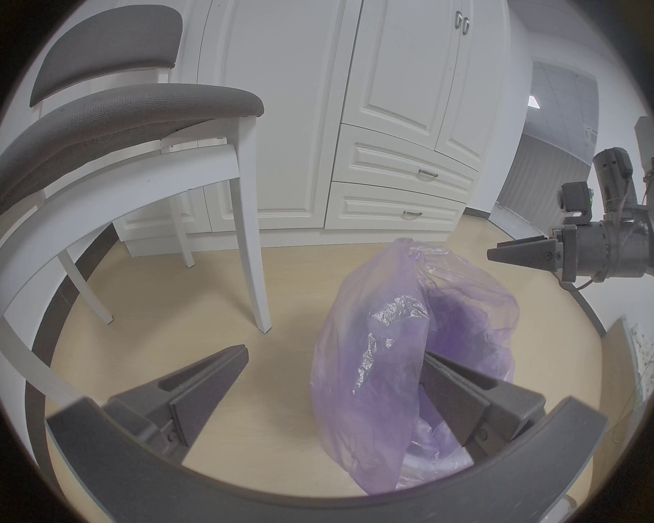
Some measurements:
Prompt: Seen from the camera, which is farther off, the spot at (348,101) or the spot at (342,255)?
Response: The spot at (342,255) sits farther back.

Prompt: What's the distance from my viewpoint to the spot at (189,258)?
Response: The camera is 50.1 centimeters from the spot at (189,258).

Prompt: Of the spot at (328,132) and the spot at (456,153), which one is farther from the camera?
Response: That would be the spot at (456,153).

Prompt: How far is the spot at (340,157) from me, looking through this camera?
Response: 50.1 centimeters from the camera.

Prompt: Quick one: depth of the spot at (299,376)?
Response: Estimated at 32.9 centimeters.

